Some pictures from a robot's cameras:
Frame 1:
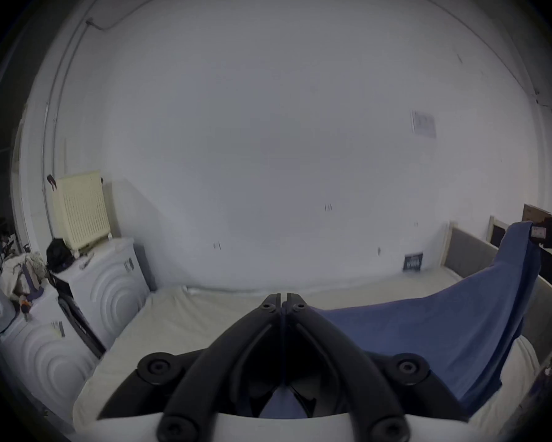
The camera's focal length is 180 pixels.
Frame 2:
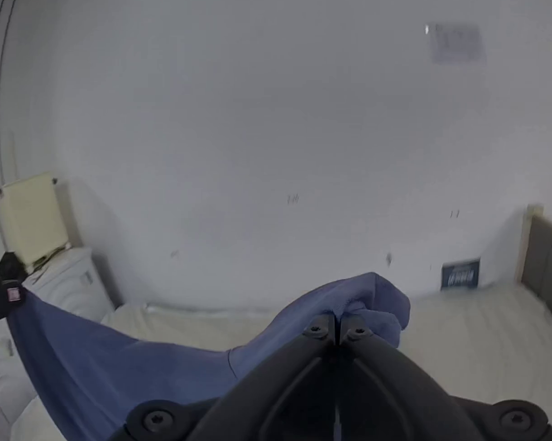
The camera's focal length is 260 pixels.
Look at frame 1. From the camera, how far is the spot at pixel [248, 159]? Its depth is about 86.0 centimetres.
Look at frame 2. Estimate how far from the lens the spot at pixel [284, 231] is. It's roughly 101.4 centimetres from the lens.
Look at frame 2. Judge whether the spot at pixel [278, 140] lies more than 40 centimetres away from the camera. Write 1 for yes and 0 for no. 1
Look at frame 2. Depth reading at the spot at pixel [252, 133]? The spot at pixel [252, 133] sits about 92.8 centimetres away.
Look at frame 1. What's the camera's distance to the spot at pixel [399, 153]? Around 79.3 centimetres.
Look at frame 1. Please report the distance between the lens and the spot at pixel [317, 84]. It's 72.4 centimetres away.
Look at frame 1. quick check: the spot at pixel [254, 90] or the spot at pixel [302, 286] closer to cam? The nearer one is the spot at pixel [254, 90].
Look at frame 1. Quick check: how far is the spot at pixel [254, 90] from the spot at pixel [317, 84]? I get 32.9 centimetres.
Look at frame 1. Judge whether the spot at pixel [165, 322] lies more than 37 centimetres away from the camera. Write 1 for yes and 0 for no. 1
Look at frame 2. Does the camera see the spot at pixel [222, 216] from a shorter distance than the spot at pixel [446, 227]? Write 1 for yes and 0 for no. 0
